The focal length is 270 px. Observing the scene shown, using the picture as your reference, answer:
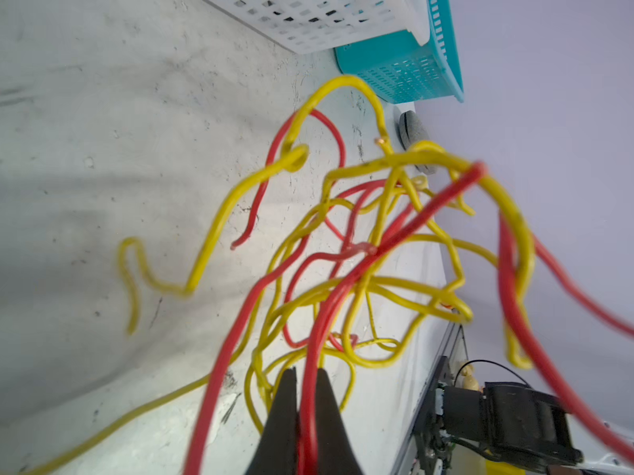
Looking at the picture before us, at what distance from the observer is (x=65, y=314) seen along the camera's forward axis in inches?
3.79

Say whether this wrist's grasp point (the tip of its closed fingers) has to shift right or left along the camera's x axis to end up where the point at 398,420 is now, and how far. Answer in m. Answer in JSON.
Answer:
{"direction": "right", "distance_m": 0.099}

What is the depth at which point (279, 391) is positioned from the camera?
0.076m

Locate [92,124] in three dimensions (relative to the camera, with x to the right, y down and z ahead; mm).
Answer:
(-97, -46, 110)

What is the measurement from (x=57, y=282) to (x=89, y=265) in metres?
0.011

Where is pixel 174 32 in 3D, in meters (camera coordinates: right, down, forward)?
(-0.081, -0.109, 0.147)

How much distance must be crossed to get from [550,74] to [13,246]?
78.8 centimetres

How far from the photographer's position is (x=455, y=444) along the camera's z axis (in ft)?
1.389

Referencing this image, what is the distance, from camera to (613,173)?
0.527 m

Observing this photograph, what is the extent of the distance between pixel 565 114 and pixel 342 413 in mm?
669

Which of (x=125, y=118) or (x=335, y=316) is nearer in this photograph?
(x=335, y=316)

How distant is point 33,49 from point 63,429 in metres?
0.134

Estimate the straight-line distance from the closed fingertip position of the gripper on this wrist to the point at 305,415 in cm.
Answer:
2.4

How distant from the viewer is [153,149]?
5.10 inches

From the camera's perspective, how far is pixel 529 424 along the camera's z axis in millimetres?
341

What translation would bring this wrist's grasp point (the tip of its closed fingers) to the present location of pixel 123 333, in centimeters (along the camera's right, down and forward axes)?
(-7.7, -1.2, 1.6)

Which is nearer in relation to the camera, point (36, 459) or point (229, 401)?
point (36, 459)

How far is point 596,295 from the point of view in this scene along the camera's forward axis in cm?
56.9

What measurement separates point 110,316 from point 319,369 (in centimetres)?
8.8

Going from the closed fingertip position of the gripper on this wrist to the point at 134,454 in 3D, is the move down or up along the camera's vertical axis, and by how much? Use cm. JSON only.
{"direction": "down", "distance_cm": 3.5}

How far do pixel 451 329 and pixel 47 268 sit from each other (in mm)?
674

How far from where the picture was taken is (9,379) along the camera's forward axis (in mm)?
83

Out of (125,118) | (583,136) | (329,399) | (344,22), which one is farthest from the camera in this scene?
(583,136)

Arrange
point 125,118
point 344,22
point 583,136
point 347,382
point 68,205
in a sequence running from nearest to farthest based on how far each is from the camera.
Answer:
point 68,205 → point 125,118 → point 344,22 → point 347,382 → point 583,136

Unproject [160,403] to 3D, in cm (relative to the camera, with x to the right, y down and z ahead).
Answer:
(-7.1, 7.0, 11.9)

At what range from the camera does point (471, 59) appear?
2.001 feet

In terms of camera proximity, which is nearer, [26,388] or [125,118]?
[26,388]
